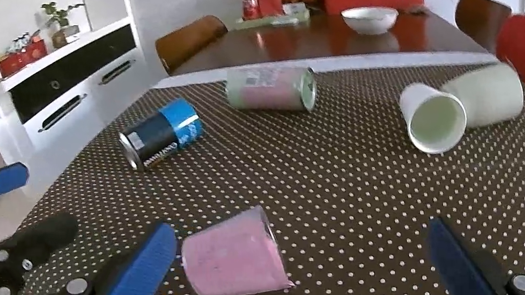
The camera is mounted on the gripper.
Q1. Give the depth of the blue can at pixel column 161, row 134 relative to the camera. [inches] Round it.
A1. 16 inches.

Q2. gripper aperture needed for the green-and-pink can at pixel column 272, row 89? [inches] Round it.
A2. 3 inches.

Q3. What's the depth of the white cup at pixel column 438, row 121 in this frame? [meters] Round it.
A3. 0.36 meters.

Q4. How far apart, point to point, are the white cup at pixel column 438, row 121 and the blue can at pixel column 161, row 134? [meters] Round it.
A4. 0.37 meters.

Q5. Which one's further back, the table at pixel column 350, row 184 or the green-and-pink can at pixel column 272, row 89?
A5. The green-and-pink can.

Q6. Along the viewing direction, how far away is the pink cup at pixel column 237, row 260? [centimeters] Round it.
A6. 21 centimeters.

